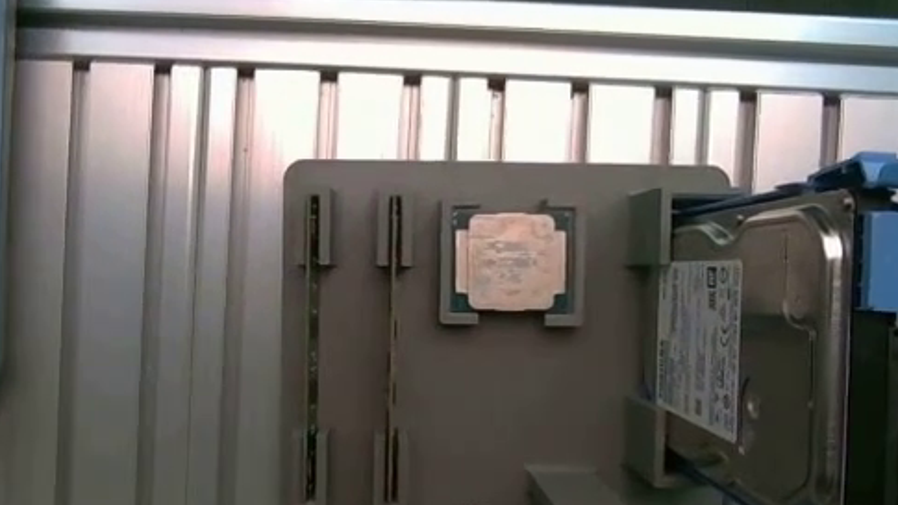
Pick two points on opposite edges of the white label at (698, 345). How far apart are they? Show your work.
True size ~ 6.1 cm
Edge pixels: (696, 425), (701, 262)
Apparent size = sqrt((701 - 696)**2 + (425 - 262)**2) = 163 px
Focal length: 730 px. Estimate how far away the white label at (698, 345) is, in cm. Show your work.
Distance = focal length * true size / apparent size = 730 * 6.1 / 163 = 27.3 cm
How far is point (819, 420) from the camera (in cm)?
19.9
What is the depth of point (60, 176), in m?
0.349
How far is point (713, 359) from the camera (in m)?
0.260
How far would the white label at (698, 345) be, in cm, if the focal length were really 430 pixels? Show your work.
Distance = focal length * true size / apparent size = 430 * 6.1 / 163 = 16.1 cm
